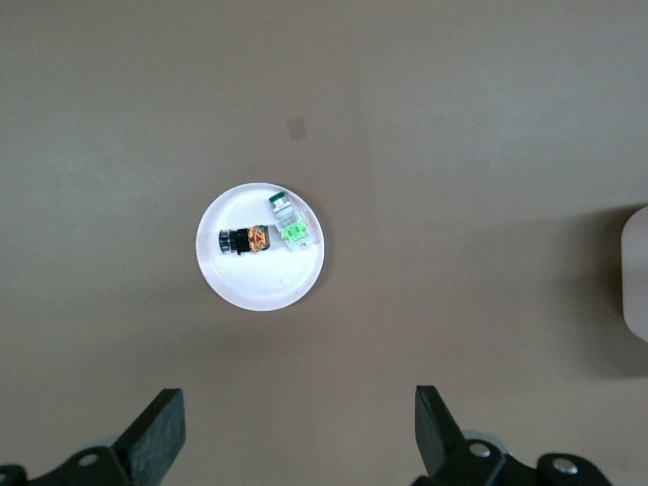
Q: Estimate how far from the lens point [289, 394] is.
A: ~60.6 cm
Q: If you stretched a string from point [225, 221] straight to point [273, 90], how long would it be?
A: ~19.7 cm
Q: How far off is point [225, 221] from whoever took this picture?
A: ~57.2 cm
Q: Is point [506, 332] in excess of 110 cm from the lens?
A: Nope
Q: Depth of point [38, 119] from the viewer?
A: ~56.7 cm
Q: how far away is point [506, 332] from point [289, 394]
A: ~34.2 cm
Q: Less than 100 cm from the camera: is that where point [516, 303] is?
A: Yep
